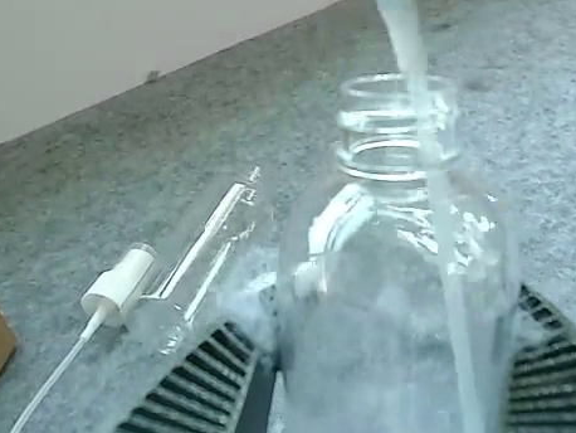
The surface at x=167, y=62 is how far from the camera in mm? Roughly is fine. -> The camera's distance to the surface at x=167, y=62 comes out to 492 mm.
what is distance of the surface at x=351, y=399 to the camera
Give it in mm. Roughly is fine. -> The camera is separated from the surface at x=351, y=399 by 96 mm.
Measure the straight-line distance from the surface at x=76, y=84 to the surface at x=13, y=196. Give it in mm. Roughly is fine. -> Between the surface at x=76, y=84 and the surface at x=13, y=196, the distance is 118 mm.
